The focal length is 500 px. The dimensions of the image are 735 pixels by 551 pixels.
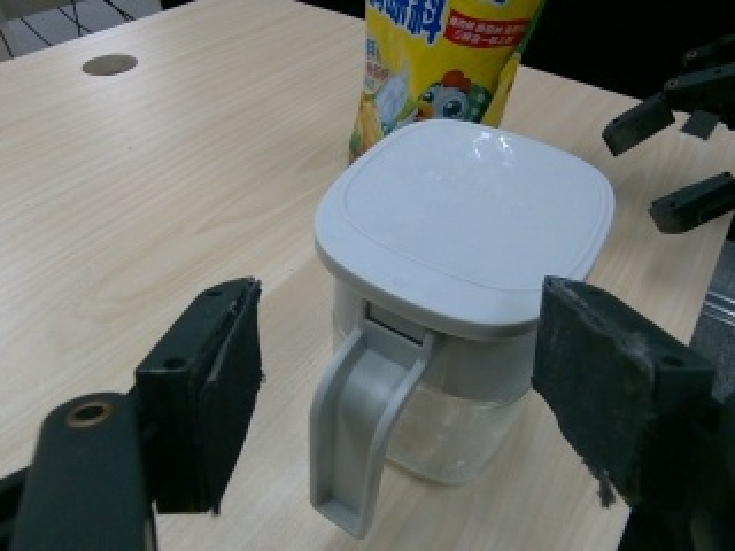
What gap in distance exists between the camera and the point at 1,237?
0.288 meters

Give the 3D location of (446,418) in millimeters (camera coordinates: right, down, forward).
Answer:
(26, 48, 166)

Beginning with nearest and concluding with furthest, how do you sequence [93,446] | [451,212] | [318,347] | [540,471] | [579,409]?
[93,446], [579,409], [451,212], [540,471], [318,347]

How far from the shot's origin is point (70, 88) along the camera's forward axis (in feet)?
1.385

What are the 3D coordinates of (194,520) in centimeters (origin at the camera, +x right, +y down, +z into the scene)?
(-6.5, 9.2, 18.6)

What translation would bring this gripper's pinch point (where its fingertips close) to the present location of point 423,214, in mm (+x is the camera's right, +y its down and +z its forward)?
(8, -25, 26)

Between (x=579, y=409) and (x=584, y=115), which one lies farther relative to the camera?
(x=584, y=115)

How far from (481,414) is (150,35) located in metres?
0.523

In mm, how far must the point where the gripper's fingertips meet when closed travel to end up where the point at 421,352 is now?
19

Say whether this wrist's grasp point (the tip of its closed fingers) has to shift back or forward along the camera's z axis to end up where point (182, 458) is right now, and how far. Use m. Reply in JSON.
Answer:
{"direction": "back", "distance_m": 0.043}

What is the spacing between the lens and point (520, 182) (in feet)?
0.498

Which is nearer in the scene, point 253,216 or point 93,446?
point 93,446

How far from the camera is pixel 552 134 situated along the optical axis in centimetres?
39.8

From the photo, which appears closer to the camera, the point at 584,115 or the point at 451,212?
the point at 451,212

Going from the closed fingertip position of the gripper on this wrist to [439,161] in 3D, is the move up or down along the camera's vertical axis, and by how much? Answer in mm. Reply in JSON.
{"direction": "up", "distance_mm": 43}

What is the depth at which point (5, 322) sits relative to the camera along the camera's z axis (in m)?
0.246

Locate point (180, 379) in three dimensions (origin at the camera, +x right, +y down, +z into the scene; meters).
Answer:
(-0.026, 0.014, 0.068)

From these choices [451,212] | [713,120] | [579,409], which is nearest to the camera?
[579,409]

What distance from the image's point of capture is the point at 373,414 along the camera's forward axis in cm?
12.8

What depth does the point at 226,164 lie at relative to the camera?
0.351 m

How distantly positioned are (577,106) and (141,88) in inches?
14.88

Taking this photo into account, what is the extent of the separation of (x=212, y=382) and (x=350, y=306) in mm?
65

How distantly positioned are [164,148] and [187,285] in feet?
0.477

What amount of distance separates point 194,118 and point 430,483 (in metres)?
0.328

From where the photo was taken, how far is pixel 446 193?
0.146 metres

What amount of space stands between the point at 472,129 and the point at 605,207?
0.168 ft

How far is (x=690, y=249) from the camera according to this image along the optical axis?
30.7 centimetres
